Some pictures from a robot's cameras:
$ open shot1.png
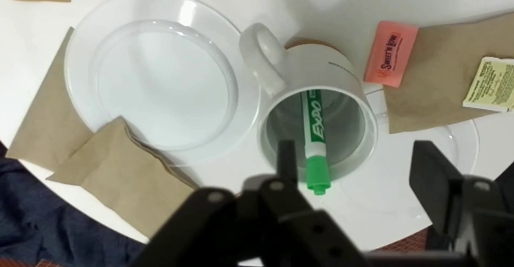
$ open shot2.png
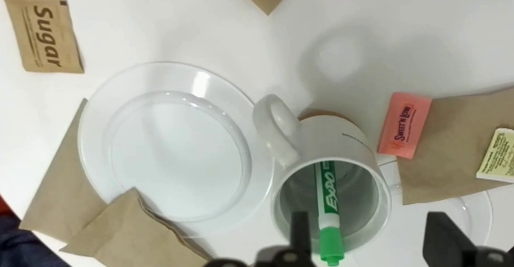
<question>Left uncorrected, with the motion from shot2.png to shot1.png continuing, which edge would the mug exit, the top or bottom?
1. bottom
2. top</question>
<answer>2</answer>
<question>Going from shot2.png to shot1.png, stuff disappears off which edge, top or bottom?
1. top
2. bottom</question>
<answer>1</answer>
